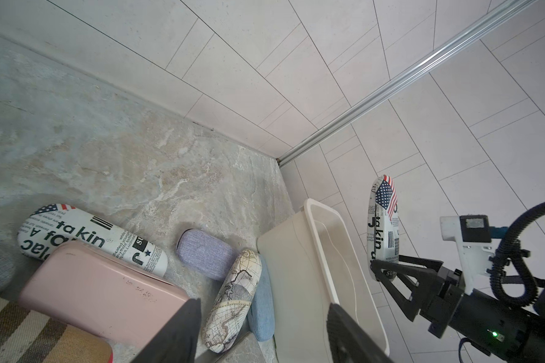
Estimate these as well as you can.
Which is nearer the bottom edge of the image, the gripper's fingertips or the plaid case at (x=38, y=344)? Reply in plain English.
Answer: The plaid case at (x=38, y=344) is nearer the bottom of the image than the gripper's fingertips.
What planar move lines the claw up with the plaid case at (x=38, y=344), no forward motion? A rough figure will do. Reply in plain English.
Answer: 192 mm left and 99 mm down, roughly.
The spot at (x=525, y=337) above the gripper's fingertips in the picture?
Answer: No.
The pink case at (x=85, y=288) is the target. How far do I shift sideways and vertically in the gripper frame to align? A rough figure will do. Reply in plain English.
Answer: Move the gripper 186 mm left and 93 mm down.
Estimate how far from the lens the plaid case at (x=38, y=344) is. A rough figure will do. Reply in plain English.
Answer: It's 172 mm away.
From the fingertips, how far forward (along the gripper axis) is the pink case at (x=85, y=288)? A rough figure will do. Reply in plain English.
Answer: About 83 mm, forward only.
